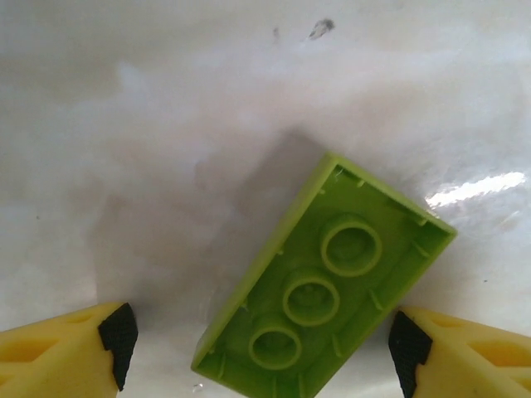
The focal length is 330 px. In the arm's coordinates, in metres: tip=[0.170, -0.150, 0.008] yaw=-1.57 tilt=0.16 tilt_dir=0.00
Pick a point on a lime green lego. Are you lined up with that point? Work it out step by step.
Lime green lego: at (353, 244)
Going straight down, the gripper lands at: (262, 320)
Error right in the picture ≈ 0.020 m
Error up in the picture ≈ 0.028 m
Picture right, in the arm's axes = (cos(yaw), sin(yaw)) = (cos(-1.57), sin(-1.57)) = (0.001, -1.000)
Picture up, in the arm's axes = (-sin(yaw), cos(yaw)) = (1.000, 0.001)
Move = error right · picture right + error up · picture up = 0.020 · (0.001, -1.000) + 0.028 · (1.000, 0.001) = (0.028, -0.020) m
Target = tip + move = (0.170, -0.150) + (0.028, -0.020) = (0.198, -0.170) m
Distance to move = √(0.028² + (-0.020)²) = 0.034 m
Lined up (within 0.02 m)? 0.034 ≥ 0.02, so no
